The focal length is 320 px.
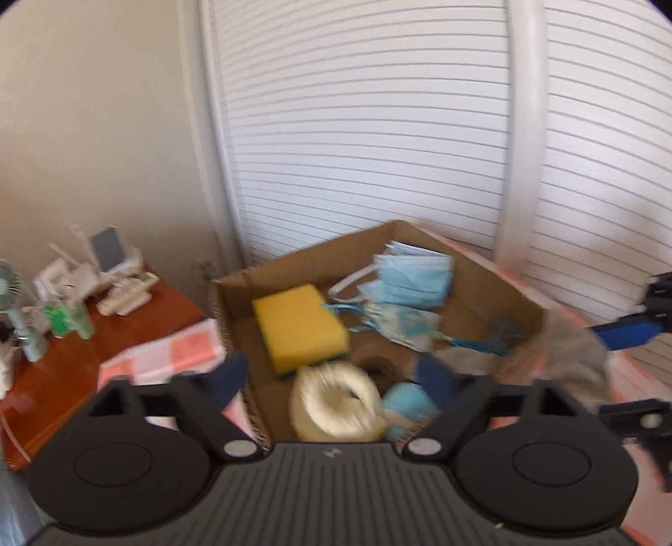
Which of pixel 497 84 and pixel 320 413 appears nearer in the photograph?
pixel 320 413

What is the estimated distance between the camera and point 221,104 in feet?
2.314

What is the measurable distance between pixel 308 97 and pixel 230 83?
27.3 centimetres

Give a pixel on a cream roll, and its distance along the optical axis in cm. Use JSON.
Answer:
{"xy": [336, 401], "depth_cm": 22.4}

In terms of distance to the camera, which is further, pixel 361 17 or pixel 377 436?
pixel 361 17

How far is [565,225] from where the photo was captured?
1.108 ft

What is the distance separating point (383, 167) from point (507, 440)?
534 millimetres

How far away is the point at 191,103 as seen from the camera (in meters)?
0.694

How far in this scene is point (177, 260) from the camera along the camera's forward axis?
84.5 centimetres

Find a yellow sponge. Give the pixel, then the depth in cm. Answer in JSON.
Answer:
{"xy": [300, 326], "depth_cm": 28.5}

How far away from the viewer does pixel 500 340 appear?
0.884ft

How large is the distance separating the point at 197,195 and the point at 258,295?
626mm

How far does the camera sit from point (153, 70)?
57.4cm

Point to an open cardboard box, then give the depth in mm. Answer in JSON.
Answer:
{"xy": [235, 290], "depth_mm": 335}

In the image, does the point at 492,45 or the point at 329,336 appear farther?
the point at 492,45

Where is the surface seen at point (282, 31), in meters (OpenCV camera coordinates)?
(-0.102, -0.507, 0.483)

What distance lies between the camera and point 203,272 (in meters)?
0.932

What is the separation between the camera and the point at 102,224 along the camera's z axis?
2.054 ft

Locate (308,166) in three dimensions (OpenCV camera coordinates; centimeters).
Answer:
(-5.2, -24.4, 64.1)

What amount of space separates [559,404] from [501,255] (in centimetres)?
40.9
